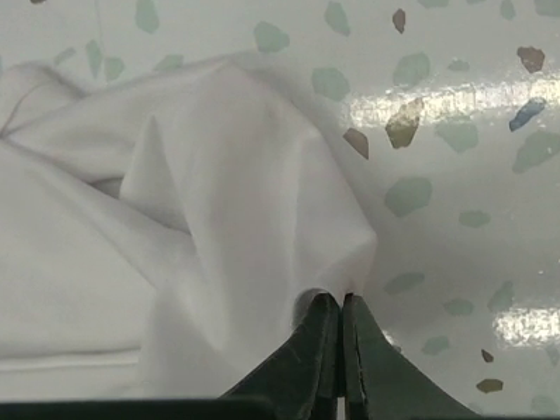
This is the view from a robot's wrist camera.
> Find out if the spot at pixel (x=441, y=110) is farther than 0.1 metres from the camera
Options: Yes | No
Yes
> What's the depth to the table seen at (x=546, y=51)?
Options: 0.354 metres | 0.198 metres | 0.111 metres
0.198 metres
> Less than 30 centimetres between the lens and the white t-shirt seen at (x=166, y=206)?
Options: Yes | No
Yes
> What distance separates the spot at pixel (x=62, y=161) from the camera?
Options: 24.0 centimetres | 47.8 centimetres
24.0 centimetres
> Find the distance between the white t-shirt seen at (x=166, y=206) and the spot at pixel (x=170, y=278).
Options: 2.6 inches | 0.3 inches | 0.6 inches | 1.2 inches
1.2 inches
